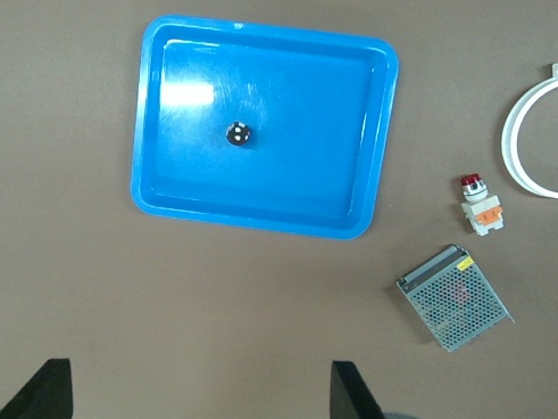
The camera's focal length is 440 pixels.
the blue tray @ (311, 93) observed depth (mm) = 596
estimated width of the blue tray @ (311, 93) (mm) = 328
